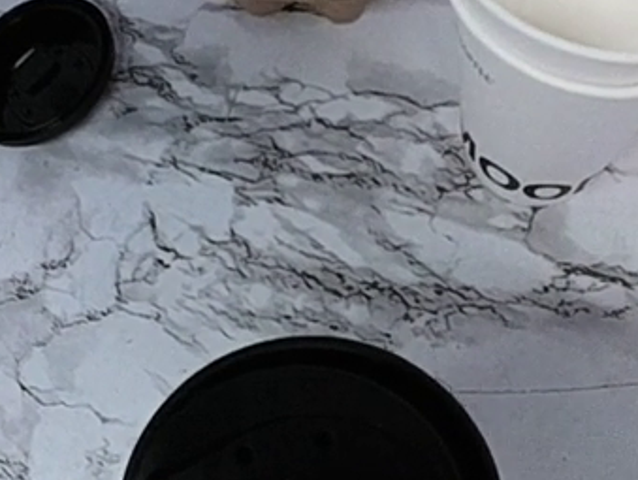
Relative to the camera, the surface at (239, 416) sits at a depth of 13.4cm.
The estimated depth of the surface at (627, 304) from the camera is 24.9cm.
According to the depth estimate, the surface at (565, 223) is 26.4cm from the camera.
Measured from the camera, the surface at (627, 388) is 23.8cm away.
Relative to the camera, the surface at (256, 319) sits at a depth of 26.5cm.
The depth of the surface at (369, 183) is 28.1cm.
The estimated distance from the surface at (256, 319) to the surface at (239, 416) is 13.2cm.
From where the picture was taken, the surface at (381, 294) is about 26.3cm away.
